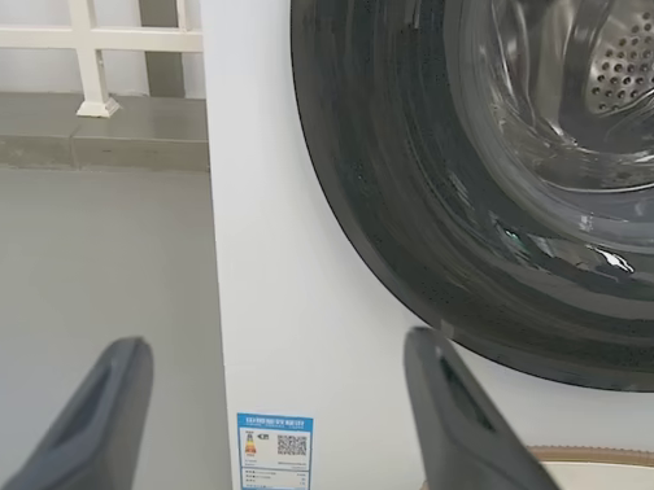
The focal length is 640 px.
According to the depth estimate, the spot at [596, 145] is 443 mm from the camera.
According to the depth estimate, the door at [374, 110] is 360 mm from the camera.
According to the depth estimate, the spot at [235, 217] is 417 mm from the camera.
